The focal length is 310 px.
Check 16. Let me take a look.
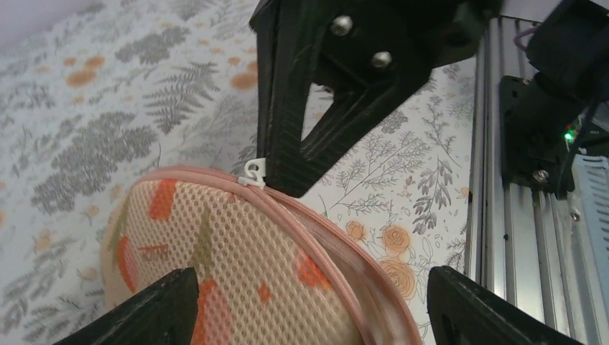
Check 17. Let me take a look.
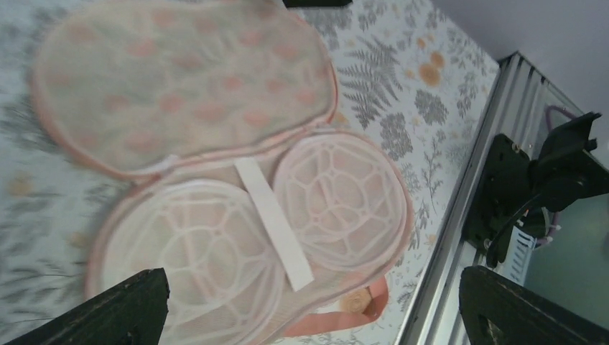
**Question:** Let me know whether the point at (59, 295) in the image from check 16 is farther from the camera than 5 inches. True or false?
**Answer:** True

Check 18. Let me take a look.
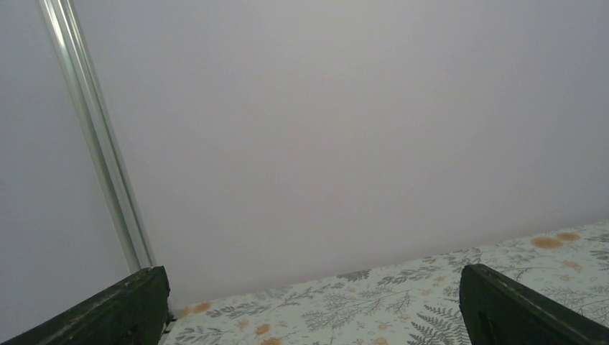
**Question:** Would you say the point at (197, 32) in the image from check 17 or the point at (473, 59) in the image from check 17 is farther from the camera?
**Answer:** The point at (473, 59) in the image from check 17

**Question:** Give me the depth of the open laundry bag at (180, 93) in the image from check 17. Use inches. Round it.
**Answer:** 13 inches

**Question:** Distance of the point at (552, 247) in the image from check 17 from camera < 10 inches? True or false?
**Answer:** False

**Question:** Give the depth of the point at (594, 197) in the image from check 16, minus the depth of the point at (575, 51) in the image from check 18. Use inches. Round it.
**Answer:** -6 inches

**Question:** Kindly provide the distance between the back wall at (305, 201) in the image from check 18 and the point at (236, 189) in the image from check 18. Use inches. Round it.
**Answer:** 4 inches

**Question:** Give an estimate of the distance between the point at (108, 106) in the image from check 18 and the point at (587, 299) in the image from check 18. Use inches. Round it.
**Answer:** 27 inches

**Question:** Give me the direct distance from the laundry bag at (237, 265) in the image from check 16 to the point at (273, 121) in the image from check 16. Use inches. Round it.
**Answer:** 2 inches

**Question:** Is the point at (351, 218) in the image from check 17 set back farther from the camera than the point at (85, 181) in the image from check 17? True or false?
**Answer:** True

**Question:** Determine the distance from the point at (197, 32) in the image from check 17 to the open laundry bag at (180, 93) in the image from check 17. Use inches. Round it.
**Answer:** 3 inches

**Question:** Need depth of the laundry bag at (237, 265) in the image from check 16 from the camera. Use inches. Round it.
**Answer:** 4 inches

